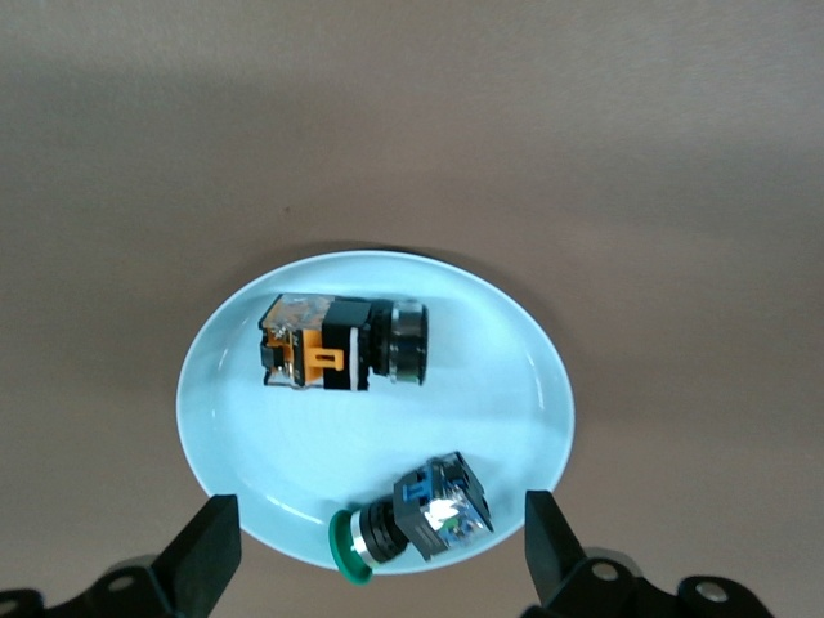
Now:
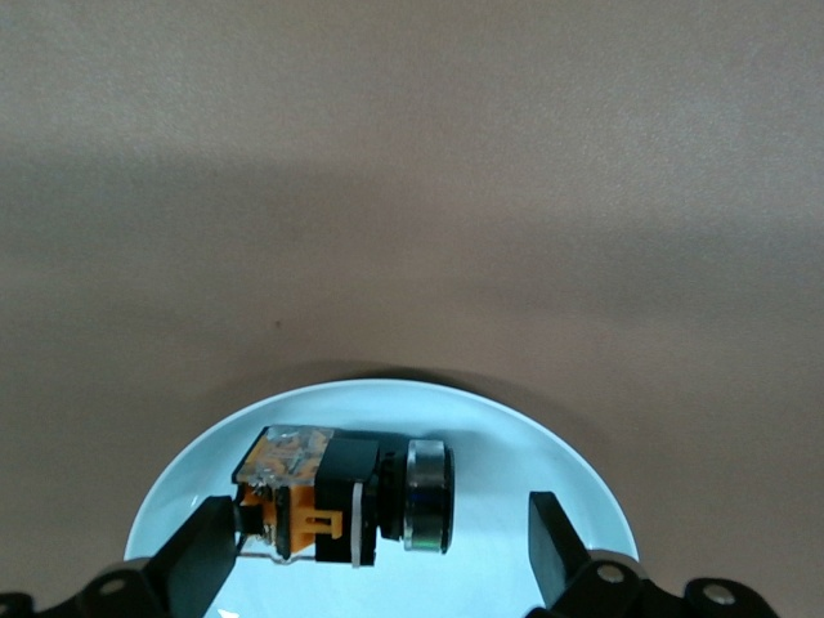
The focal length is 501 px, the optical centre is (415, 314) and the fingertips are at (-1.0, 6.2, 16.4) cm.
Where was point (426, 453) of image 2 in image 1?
[407, 311]
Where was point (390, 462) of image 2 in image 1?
[379, 317]
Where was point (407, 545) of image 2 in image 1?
[392, 378]
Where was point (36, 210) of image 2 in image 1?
[85, 112]
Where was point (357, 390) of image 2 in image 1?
[352, 262]
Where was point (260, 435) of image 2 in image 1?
[277, 299]
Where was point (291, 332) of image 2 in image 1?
[298, 217]
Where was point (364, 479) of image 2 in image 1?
[359, 325]
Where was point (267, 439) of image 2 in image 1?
[282, 302]
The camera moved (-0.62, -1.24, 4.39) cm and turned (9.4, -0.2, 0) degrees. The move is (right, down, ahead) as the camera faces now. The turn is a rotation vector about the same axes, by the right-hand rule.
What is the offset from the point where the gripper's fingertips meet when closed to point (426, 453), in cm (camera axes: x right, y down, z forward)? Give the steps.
In image 1: (407, 311)
Lens distortion: small
Corrected for the turn = (407, 311) rotated by (-9.4, 0.2, 0) degrees = (409, 394)
Parallax in y = 394 − 453 = -59 px
Pixels from centre = 394 − 314 = 80 px
Depth = (focal length × move down − pixels from centre × move ahead) / parallax = (501 × (-1.24) − 80 × 4.39) / (-59) = (-621.24 − 351.2) / (-59) = -972.44 / (-59) = 16.5 cm
Right of the camera = (x − centre x) × depth / focal length = (426 − 415) × 16.5 / 501 = 0.4 cm
Down from the camera = (y − centre y) × depth / focal length = (453 − 314) × 16.5 / 501 = 4.6 cm
From the fingertips = (right, down, depth) − fingertips = (0.4, 4.6, 16.5) − (-1.0, 6.2, 16.4) = (1.4, -1.6, 0.1) cm
If I closed now, would that point be between the fingertips? maybe
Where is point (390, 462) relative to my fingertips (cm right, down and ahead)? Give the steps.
In image 1: (379, 317)
Lens distortion: small
Corrected for the turn = (379, 317) rotated by (-9.4, 0.2, 0) degrees = (380, 400)
Parallax in y = 400 − 462 = -62 px
Pixels from centre = 400 − 314 = 86 px
Depth = (focal length × move down − pixels from centre × move ahead) / parallax = (501 × (-1.24) − 86 × 4.39) / (-62) = (-621.24 − 377.54) / (-62) = -998.78 / (-62) = 16.1 cm
Right of the camera = (x − centre x) × depth / focal length = (390 − 415) × 16.1 / 501 = -0.8 cm
Down from the camera = (y − centre y) × depth / focal length = (462 − 314) × 16.1 / 501 = 4.8 cm
From the fingertips = (right, down, depth) − fingertips = (-0.8, 4.8, 16.1) − (-1.0, 6.2, 16.4) = (0.2, -1.4, -0.3) cm
If I closed now, would that point be between the fingertips? maybe
